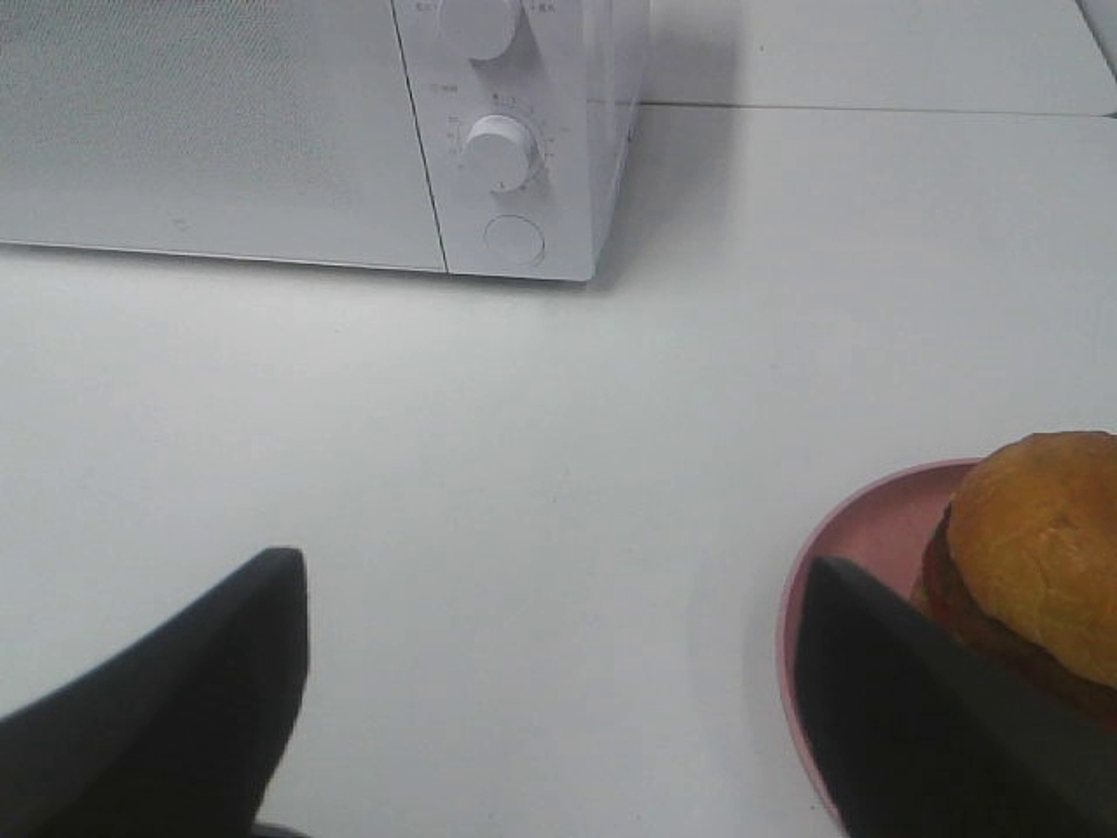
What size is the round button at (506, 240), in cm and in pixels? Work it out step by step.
True size ~ 3.5 cm
Opposite edges: (486, 240), (543, 240)
Size in the image = 543 - 486 = 57 px
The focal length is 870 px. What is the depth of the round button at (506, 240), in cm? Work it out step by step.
Depth = focal length * true size / size in the image = 870 * 3.5 / 57 = 53.4 cm
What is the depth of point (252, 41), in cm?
45.2
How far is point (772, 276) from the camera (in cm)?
54.1
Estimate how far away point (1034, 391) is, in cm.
45.9
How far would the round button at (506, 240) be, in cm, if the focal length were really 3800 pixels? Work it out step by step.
Depth = focal length * true size / size in the image = 3800 * 3.5 / 57 = 233.3 cm
